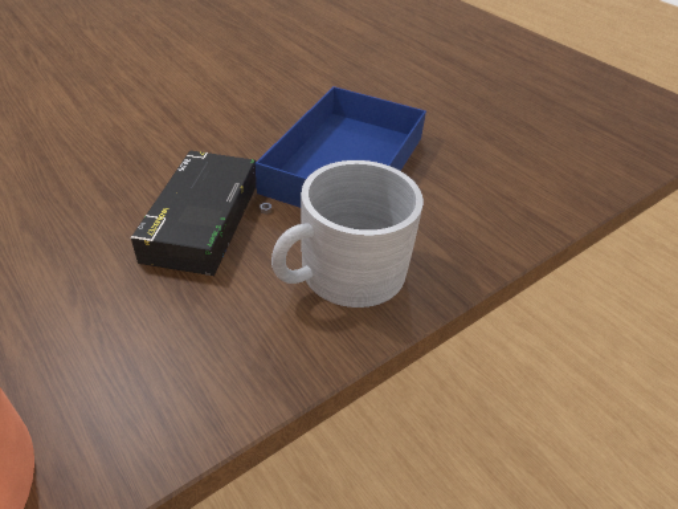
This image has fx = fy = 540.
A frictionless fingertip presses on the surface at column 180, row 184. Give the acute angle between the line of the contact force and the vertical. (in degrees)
0
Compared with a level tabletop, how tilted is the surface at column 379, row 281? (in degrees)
88
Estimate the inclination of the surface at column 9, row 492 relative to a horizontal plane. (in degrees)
90
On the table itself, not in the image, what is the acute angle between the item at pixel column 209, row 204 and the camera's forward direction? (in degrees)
6
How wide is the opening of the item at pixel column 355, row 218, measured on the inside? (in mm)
77
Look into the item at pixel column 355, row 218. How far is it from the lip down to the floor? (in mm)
70
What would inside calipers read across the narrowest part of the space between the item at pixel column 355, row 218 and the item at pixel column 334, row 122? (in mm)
7
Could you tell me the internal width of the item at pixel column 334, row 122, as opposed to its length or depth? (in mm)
103
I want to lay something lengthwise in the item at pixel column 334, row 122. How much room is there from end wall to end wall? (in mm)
165
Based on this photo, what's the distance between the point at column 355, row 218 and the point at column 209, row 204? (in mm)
120
